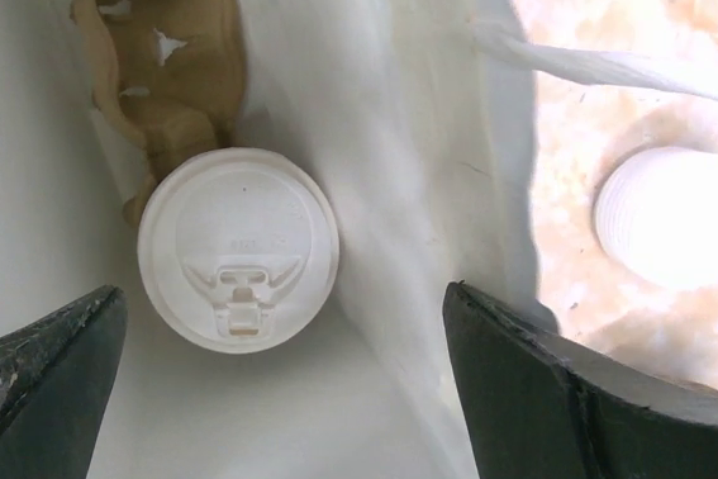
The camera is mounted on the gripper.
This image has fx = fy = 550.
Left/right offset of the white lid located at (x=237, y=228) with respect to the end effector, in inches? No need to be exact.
Left by 1 inch.

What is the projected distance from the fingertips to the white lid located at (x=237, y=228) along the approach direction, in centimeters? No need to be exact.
7 centimeters.

